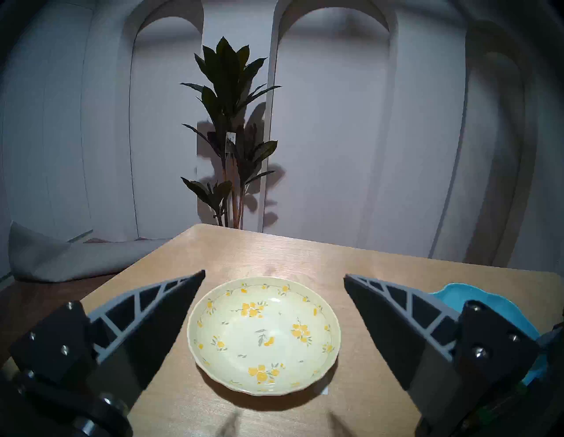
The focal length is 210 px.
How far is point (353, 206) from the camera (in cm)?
165.3
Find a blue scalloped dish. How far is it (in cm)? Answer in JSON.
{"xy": [455, 293], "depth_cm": 30.9}
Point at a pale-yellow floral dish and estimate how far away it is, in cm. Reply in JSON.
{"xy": [265, 336], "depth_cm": 26.1}
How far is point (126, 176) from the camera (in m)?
1.82
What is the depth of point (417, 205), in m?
1.39
